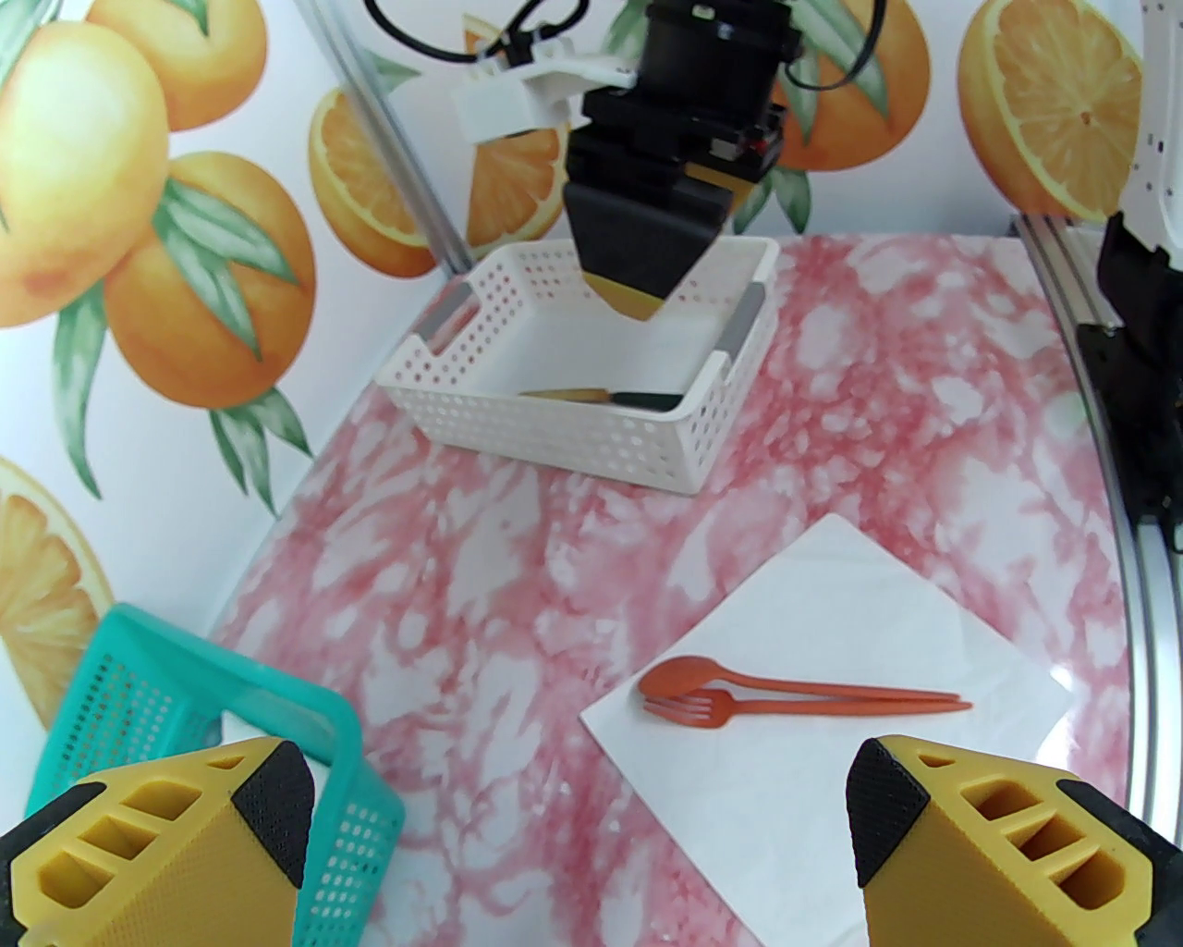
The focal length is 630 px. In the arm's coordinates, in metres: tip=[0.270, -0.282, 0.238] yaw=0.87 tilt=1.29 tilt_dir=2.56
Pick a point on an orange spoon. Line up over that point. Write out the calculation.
Orange spoon: at (679, 675)
Going straight down, the gripper lands at: (731, 884)
Gap right in the image: about -0.010 m
Gap up in the image: about 0.114 m
Image right, in the arm's axes = (cos(yaw), sin(yaw)) = (cos(0.87), sin(0.87)) = (0.645, 0.764)
Image up, in the arm's axes = (-sin(yaw), cos(yaw)) = (-0.764, 0.645)
Move = gap right * image right + gap up * image up = -0.010 * (0.645, 0.764) + 0.114 * (-0.764, 0.645) = (-0.094, 0.066) m
Goal = tip + move = (0.270, -0.282) + (-0.094, 0.066) = (0.176, -0.216) m
Length of the move = sqrt((-0.094)^2 + 0.066^2) = 0.115 m
Lined up before moving (within 0.02 m)? 0.115 >= 0.02, so no
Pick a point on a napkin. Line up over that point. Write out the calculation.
Napkin: at (750, 797)
Going straight down, the gripper lands at: (731, 884)
Gap right in the image: about 0.014 m
Gap up in the image: about 0.045 m
Image right, in the arm's axes = (cos(yaw), sin(yaw)) = (cos(0.87), sin(0.87)) = (0.645, 0.764)
Image up, in the arm's axes = (-sin(yaw), cos(yaw)) = (-0.764, 0.645)
Move = gap right * image right + gap up * image up = 0.014 * (0.645, 0.764) + 0.045 * (-0.764, 0.645) = (-0.025, 0.040) m
Goal = tip + move = (0.270, -0.282) + (-0.025, 0.040) = (0.245, -0.242) m
Length of the move = sqrt((-0.025)^2 + 0.040^2) = 0.047 m
Lined up before moving (within 0.02 m)? 0.047 >= 0.02, so no
